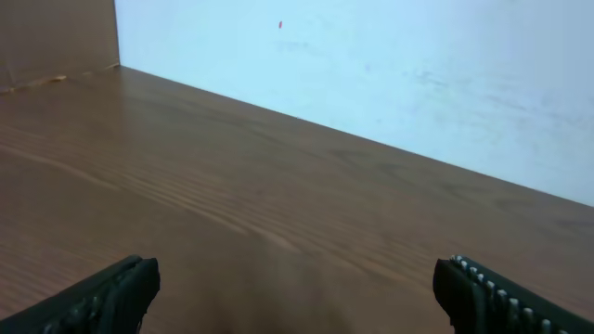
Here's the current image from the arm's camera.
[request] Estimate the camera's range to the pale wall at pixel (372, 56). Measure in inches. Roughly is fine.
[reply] Roughly 22 inches
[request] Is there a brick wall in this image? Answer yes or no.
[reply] No
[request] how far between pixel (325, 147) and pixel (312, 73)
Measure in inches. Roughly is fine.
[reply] Roughly 6 inches
